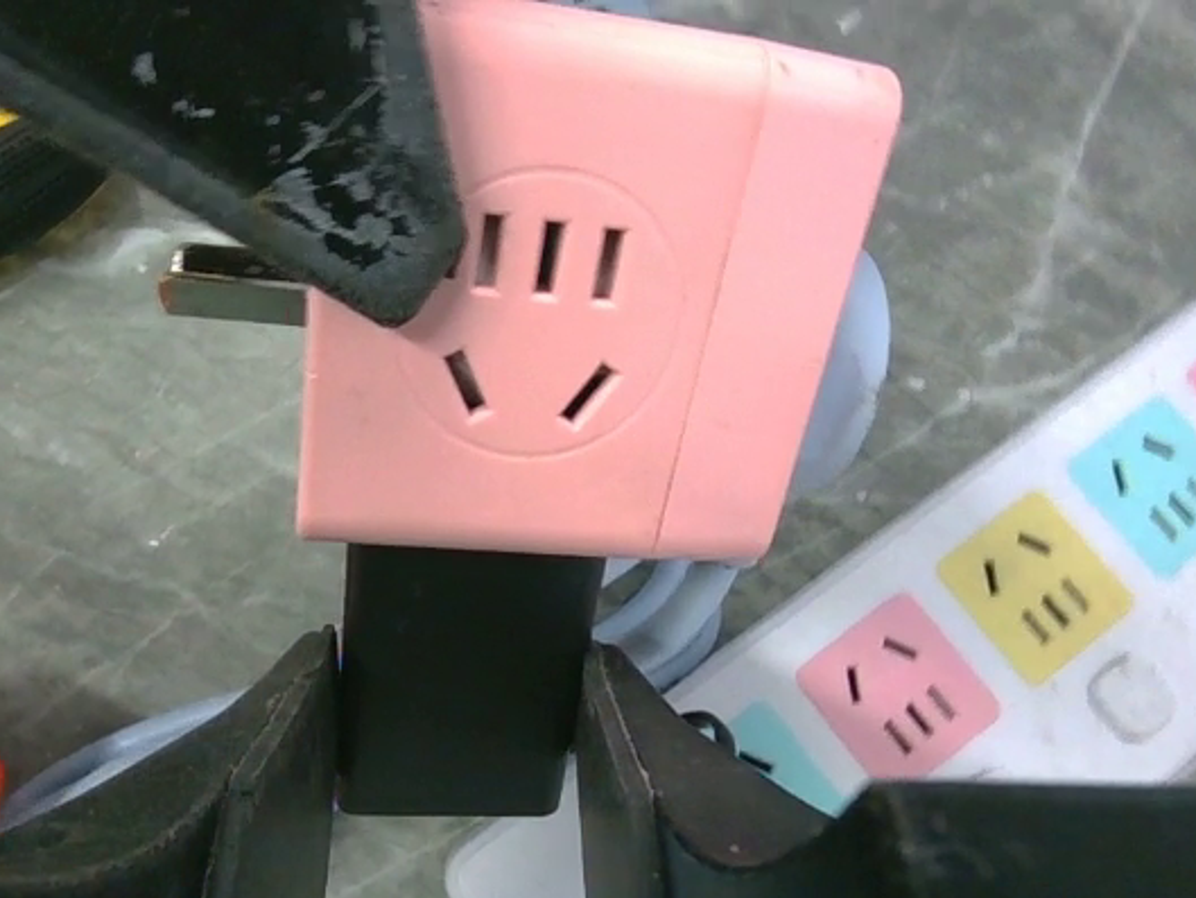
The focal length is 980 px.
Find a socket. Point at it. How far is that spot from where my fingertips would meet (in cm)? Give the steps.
Where the fingertips would meet: pixel (468, 662), depth ≈ 14.9 cm
Socket: pixel (1043, 598), depth ≈ 21.9 cm
Ahead = object depth − fingertip depth = 21.9 − 14.9 = 7.0 cm
Right of the fingertips ≈ 12.6 cm
Down from the fingertips ≈ -0.5 cm
Straight-line distance = √(ahead² + right² + down²) = √(7.0² + 12.6² + (-0.5)²) = 14.4 cm
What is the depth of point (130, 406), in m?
0.255
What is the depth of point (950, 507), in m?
0.224
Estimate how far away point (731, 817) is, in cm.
8.0
